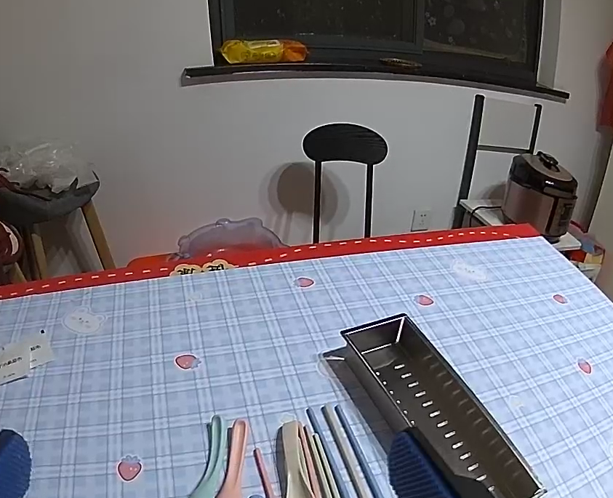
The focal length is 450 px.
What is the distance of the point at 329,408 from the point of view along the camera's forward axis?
0.466 metres

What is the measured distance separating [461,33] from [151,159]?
50.13 inches

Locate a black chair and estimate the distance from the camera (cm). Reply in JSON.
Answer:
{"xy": [345, 142], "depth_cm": 128.4}

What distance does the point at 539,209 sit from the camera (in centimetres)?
143.3

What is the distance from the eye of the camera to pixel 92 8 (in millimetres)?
1021

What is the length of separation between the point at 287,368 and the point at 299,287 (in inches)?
6.43

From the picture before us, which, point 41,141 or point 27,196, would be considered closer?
point 27,196

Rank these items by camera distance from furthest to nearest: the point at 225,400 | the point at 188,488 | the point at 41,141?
the point at 41,141, the point at 225,400, the point at 188,488

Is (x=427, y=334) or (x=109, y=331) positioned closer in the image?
(x=109, y=331)

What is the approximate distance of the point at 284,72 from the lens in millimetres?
1299

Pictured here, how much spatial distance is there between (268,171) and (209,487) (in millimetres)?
1187

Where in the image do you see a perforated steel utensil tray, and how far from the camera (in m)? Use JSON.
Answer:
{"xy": [432, 406], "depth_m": 0.482}

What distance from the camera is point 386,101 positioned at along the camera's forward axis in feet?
4.784

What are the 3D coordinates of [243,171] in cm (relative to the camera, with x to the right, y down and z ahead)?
(-19.6, -25.2, 142.0)

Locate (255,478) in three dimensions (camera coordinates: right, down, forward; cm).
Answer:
(-4.2, 21.9, 38.7)

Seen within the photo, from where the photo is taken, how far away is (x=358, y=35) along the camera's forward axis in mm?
1421

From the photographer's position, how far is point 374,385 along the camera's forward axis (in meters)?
0.469

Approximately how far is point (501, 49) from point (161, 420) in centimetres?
188.5

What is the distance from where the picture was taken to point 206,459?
400 mm
